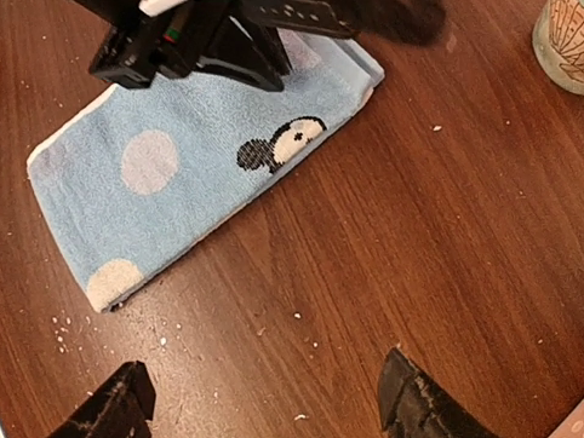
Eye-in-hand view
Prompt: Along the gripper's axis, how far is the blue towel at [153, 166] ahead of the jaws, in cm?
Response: around 18.6 cm

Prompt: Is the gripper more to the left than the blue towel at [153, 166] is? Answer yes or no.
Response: no

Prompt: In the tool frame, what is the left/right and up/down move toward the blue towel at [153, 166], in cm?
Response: 7.5 cm left, then 2.3 cm down

